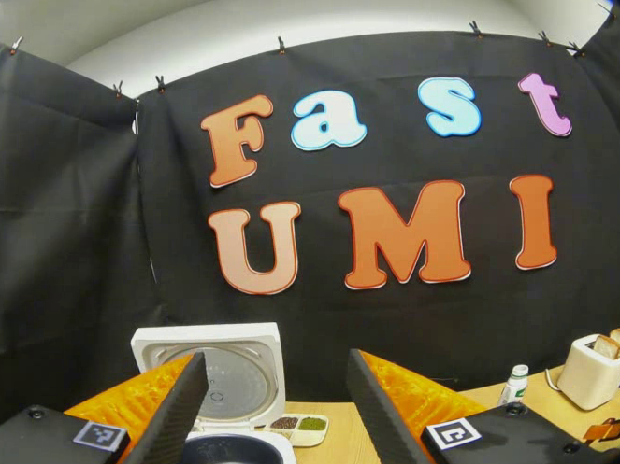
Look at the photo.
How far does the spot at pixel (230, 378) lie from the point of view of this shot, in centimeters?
Roughly 38.8 cm.
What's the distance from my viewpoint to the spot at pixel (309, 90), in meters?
0.919 m from the camera.
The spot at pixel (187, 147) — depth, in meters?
Close to 1.009 m.
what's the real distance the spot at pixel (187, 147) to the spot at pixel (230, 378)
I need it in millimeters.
It's about 935 mm.
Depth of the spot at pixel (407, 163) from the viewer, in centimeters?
I'd say 82.1 cm.
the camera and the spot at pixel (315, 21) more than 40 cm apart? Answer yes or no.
Yes.
